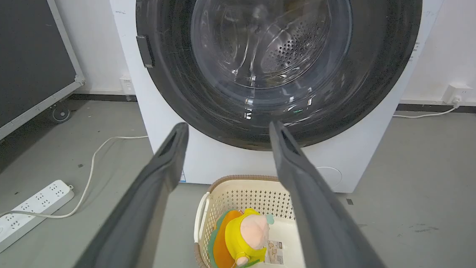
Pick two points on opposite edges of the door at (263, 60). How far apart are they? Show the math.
Actual size ≈ 46.9 cm
Edges: (151, 60), (407, 60)
Apparent size = 407 - 151 = 256 px
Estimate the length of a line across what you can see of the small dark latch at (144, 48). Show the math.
Actual size ≈ 6.1 cm
Edges: (141, 35), (149, 67)
Apparent size = √((149 - 141)² + (67 - 35)²) = 33 px
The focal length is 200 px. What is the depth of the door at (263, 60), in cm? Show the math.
Distance = focal length × actual size / apparent size = 200 × 46.9 / 256 = 36.6 cm
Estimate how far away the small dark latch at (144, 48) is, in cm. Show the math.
Distance = focal length × actual size / apparent size = 200 × 6.1 / 33 = 37.0 cm
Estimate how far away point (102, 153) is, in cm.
84.1
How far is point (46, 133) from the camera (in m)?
0.970
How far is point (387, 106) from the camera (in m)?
0.439
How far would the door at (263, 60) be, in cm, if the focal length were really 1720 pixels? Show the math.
Distance = focal length × actual size / apparent size = 1720 × 46.9 / 256 = 315.1 cm
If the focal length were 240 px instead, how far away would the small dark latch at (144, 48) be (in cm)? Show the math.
Distance = focal length × actual size / apparent size = 240 × 6.1 / 33 = 44.4 cm
